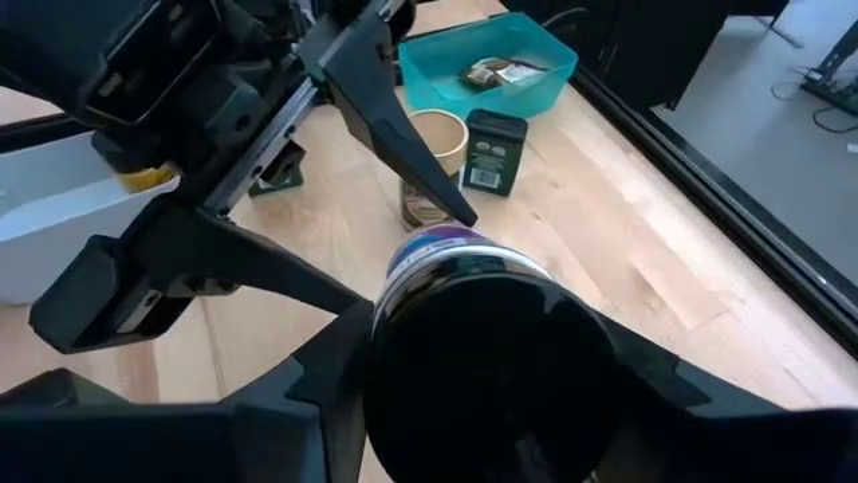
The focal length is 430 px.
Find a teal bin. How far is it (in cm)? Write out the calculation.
Pixel: (436, 55)
Edge pixels: (406, 95), (572, 50)
Size in pixels = √((572 - 406)² + (95 - 50)²) = 172 px
Real size ≈ 20.1 cm
Depth = focal length · real size / size in pixels = 430 · 20.1 / 172 = 50.2 cm
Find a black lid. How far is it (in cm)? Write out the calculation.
Pixel: (489, 397)
Edge pixels: (368, 377), (616, 377)
Size in pixels = 616 - 368 = 248 px
Real size ≈ 4.3 cm
Depth = focal length · real size / size in pixels = 430 · 4.3 / 248 = 7.5 cm
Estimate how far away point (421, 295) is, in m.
0.07
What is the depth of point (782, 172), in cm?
169.5
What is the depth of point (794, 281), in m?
0.39
